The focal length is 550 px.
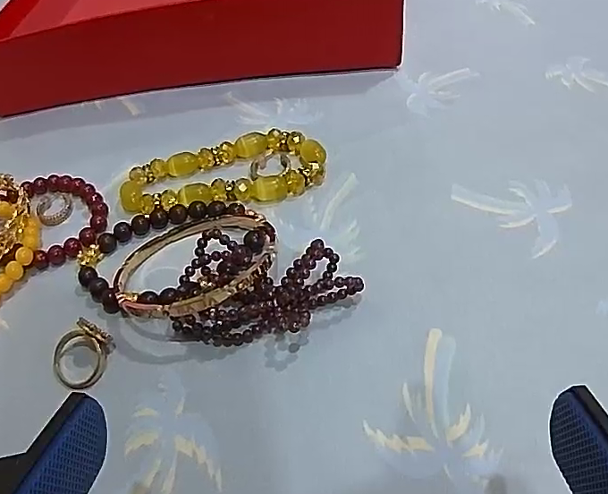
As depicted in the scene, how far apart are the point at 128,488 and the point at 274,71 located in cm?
21.0

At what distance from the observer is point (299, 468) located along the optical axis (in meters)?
0.153

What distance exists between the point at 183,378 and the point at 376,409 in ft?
0.208

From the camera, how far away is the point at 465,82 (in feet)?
0.880

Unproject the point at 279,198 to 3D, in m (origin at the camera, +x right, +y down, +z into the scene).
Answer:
(-0.010, -0.020, 0.225)

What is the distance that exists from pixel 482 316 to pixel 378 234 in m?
0.051

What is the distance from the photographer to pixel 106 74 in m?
0.274

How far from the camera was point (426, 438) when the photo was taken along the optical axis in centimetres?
15.5

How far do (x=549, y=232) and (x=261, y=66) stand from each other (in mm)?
164

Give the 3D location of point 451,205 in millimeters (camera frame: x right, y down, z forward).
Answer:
(59, -17, 215)

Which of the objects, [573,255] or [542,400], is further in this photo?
[573,255]

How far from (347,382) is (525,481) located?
63mm

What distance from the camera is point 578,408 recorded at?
9.7 cm

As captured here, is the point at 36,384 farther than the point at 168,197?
No

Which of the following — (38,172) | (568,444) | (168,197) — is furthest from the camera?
(38,172)

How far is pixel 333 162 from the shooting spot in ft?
0.776

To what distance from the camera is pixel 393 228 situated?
0.685 feet

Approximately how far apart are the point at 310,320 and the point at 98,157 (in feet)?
0.462

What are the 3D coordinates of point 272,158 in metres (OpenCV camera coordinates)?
(-0.014, -0.039, 0.241)

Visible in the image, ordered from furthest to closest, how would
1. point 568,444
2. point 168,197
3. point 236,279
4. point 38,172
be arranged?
point 38,172 → point 168,197 → point 236,279 → point 568,444

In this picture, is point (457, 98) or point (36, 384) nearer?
point (36, 384)

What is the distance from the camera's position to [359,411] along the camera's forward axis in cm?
16.3

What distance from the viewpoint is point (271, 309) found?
0.597 ft
